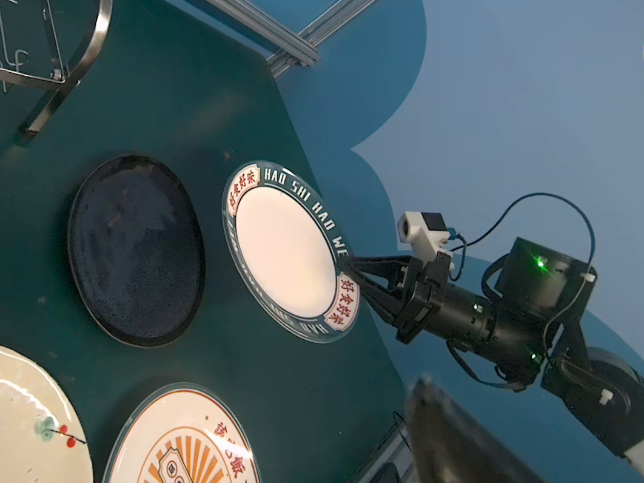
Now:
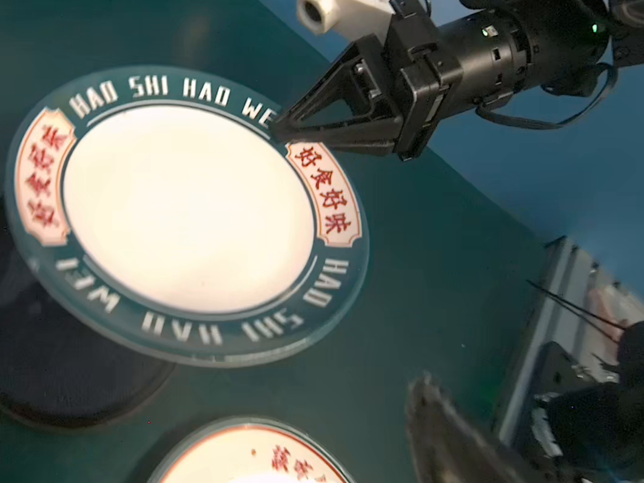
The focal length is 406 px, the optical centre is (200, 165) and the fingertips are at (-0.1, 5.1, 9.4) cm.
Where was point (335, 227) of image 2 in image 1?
[334, 320]
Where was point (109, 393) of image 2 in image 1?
[138, 328]
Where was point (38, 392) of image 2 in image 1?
[100, 300]
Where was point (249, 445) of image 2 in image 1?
[206, 411]
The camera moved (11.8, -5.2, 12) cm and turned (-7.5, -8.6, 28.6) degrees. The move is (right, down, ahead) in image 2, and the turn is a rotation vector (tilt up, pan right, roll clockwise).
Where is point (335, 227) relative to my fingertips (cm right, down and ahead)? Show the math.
In image 1: (334, 320)
Lens distortion: small, but non-square pixels can throw off triangulation
Estimated depth ≈ 23.6 cm
Right of the camera ≈ 7.8 cm
Down from the camera ≈ 3.3 cm
Offset = (right, down, depth) − fingertips = (7.8, 3.3, 23.6) − (-0.1, 5.1, 9.4) = (7.9, -1.8, 14.2) cm
Between the fingers? no
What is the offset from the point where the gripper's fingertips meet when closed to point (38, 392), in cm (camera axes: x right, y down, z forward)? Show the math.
In image 1: (100, 300)
Lens distortion: small
With the camera's turn undone = (100, 300) rotated by (7.5, 8.6, -28.6) degrees = (223, 259)
Disparity in x = 223 − 38 = 185 px
Pixels from centre = 223 − 200 = 23 px
Depth = (focal length × move right − pixels from centre × move ahead) / disparity = (406 × 11.8 − 23 × 12) / 185 = (4790.8 − 276) / 185 = 4514.8 / 185 = 24.4 cm
Right of the camera ≈ -9.7 cm
Down from the camera ≈ 12.6 cm
Offset = (right, down, depth) − fingertips = (-9.7, 12.6, 24.4) − (-0.1, 5.1, 9.4) = (-9.6, 7.5, 15.0) cm
Between the fingers? no
